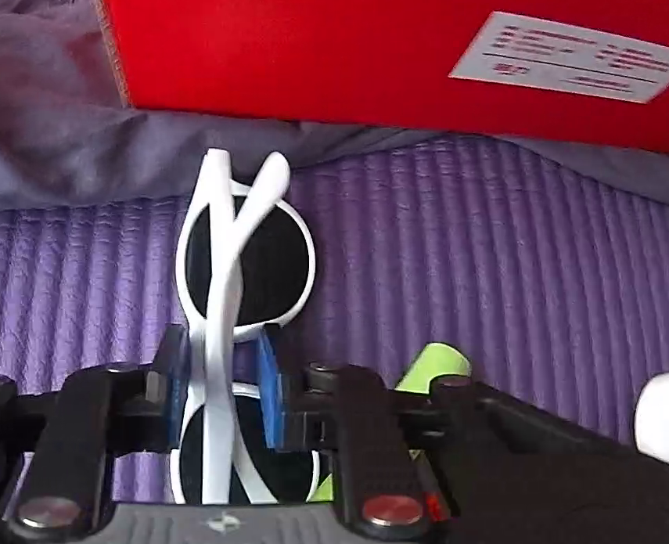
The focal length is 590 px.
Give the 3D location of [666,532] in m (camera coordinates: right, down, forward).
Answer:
(0.042, 0.033, 0.059)

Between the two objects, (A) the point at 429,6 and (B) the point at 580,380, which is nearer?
(A) the point at 429,6

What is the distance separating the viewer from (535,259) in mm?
209

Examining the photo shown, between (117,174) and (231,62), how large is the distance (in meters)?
0.050

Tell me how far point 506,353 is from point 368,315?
0.170 ft

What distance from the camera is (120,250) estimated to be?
0.182 m

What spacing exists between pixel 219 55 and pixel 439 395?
112 mm

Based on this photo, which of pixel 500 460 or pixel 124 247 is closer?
pixel 500 460

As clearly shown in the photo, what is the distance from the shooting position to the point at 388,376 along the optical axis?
18.6 centimetres

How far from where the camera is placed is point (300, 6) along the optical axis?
13.6 centimetres

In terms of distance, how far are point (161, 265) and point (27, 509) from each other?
0.132 meters

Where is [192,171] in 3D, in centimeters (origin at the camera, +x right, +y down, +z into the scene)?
(-4.6, -3.2, 18.2)

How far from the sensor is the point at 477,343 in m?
0.196

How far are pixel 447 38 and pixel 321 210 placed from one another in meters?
0.074

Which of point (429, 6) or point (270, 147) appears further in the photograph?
point (270, 147)

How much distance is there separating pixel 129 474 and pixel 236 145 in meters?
0.110

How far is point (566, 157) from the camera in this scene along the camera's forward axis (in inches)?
8.69

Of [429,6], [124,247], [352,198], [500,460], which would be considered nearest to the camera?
[500,460]

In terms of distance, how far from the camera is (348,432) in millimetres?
83

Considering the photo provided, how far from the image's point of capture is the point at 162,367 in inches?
4.11

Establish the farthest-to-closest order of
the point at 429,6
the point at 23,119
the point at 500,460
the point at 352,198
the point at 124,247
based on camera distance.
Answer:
the point at 352,198 > the point at 124,247 > the point at 23,119 > the point at 429,6 > the point at 500,460

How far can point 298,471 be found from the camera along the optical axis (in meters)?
0.151

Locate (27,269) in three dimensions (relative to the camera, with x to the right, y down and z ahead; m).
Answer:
(-0.100, 0.001, 0.174)
